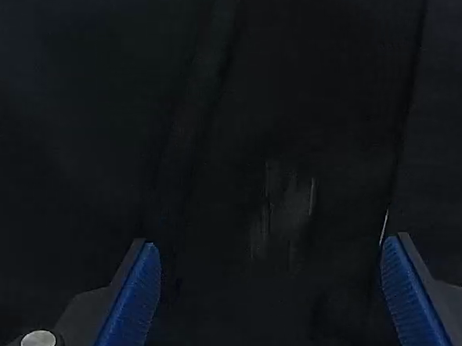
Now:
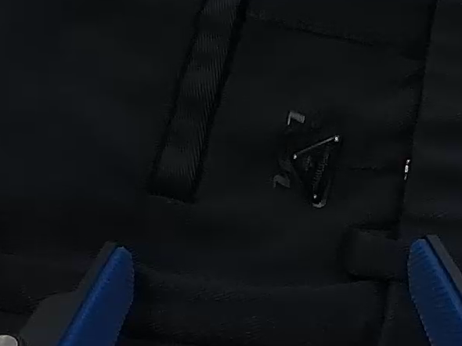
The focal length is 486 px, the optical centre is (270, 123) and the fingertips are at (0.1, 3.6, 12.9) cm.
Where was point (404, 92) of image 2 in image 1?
[383, 154]
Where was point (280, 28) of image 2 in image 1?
[263, 92]
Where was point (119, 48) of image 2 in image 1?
[103, 107]
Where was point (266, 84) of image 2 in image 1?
[248, 144]
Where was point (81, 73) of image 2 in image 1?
[69, 129]
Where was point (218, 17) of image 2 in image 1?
[202, 80]
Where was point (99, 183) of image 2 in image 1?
[88, 235]
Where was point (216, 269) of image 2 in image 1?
[194, 325]
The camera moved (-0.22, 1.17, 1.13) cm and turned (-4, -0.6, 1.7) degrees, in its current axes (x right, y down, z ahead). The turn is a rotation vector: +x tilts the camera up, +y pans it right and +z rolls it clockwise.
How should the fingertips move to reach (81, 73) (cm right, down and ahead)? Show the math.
In image 1: (69, 129)
Lens distortion: too large to triangulate
Estimated depth ≈ 14.6 cm
Right of the camera ≈ -6.0 cm
Down from the camera ≈ -1.6 cm
Offset = (right, down, depth) - fingertips = (-6.0, -1.6, 14.6) - (0.1, 3.6, 12.9) = (-6.1, -5.2, 1.7) cm
Is that point where the fingertips would close? no
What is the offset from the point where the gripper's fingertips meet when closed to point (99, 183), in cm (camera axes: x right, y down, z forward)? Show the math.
In image 1: (88, 235)
Lens distortion: too large to triangulate
Estimated depth ≈ 13.3 cm
Right of the camera ≈ -4.9 cm
Down from the camera ≈ 1.7 cm
Offset = (right, down, depth) - fingertips = (-4.9, 1.7, 13.3) - (0.1, 3.6, 12.9) = (-5.0, -1.9, 0.4) cm
Is that point where the fingertips would close? no
